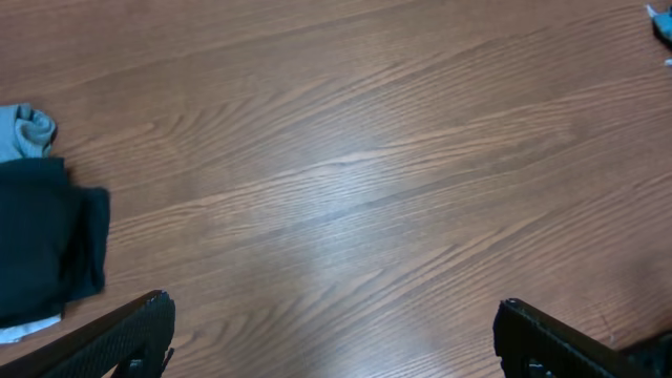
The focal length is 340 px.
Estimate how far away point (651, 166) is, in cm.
52.7
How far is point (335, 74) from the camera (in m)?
0.506
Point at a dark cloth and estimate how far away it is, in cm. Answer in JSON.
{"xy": [55, 213], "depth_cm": 35.2}
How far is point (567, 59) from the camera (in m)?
0.550
